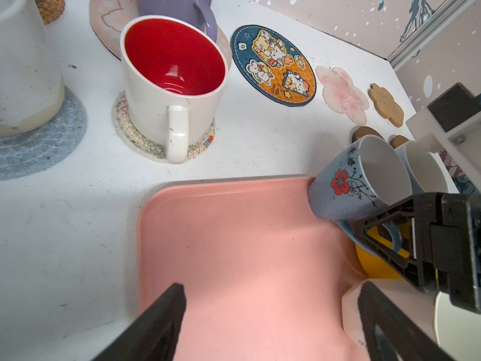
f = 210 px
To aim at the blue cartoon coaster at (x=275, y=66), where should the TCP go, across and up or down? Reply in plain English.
Relative to where the gripper currently aims, the blue cartoon coaster at (x=275, y=66) lies 0.008 metres right and 0.082 metres up.
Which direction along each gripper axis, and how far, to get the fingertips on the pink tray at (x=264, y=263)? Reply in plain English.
The TCP reaches the pink tray at (x=264, y=263) after a tool-frame translation of 0.006 metres left, 0.096 metres down and 0.097 metres forward.
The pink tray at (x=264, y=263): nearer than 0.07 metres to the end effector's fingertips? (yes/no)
No.
